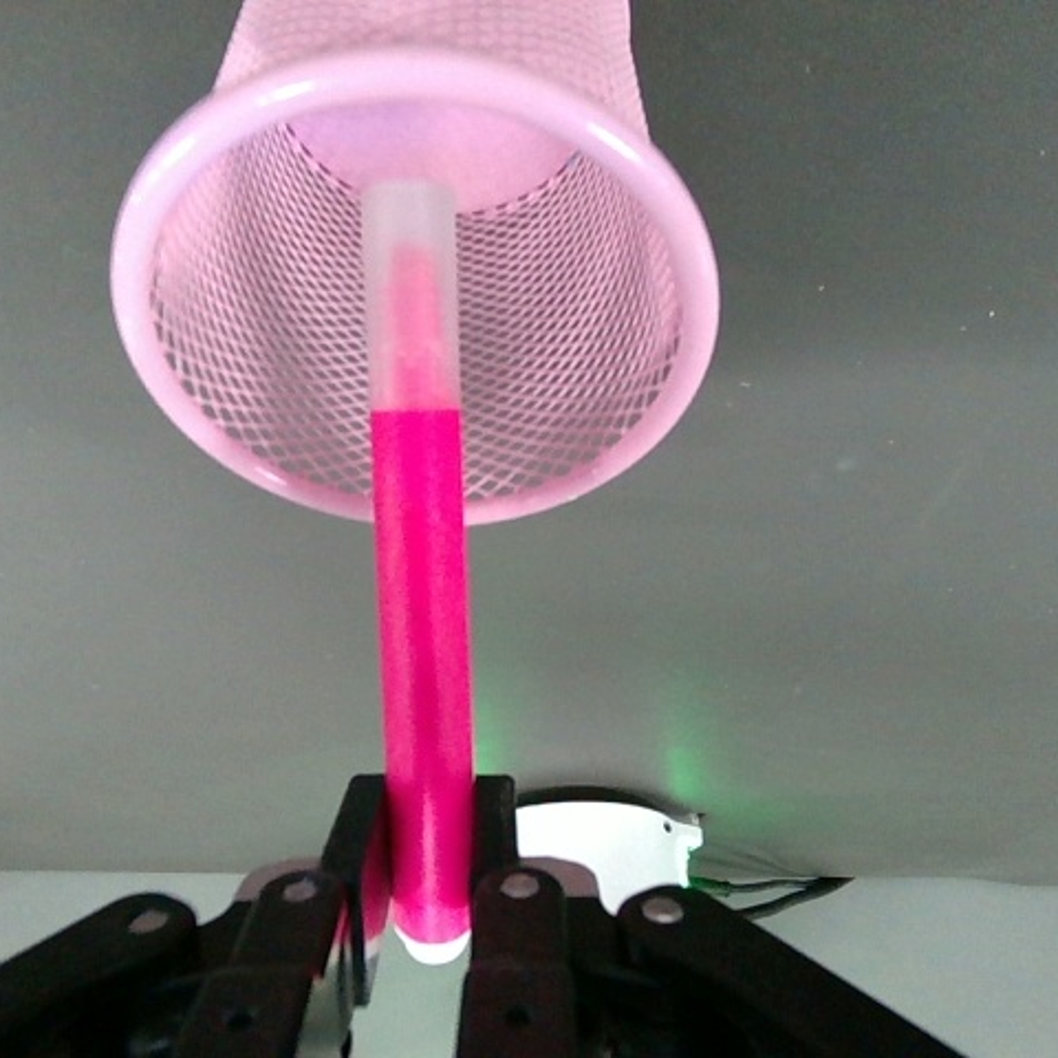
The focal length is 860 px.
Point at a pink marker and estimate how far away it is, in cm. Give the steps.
Position in the image: (408, 214)
Opposite edges: (406, 181), (436, 963)
Span in the image = sqrt((436 - 406)**2 + (963 - 181)**2) = 783 px
Physical span ~ 13.0 cm
Depth = focal length * physical span / span in the image = 860 * 13.0 / 783 = 14.3 cm
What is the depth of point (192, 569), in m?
0.361
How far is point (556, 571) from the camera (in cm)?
36.2
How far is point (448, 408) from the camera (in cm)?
13.7
